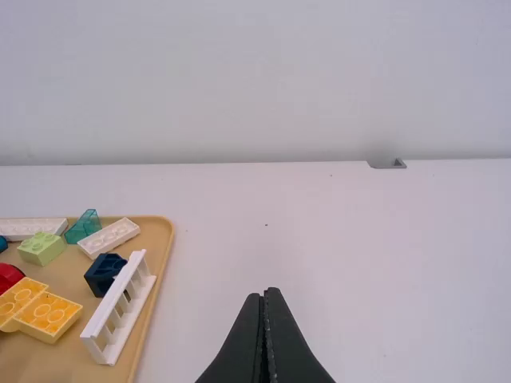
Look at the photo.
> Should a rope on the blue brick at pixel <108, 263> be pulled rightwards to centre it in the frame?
Yes.
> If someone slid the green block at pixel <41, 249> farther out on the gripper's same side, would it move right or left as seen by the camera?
Left.
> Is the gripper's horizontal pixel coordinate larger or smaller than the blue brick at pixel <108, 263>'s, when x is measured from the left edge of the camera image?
Larger.
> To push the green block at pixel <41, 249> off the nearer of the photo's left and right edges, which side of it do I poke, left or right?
Right.
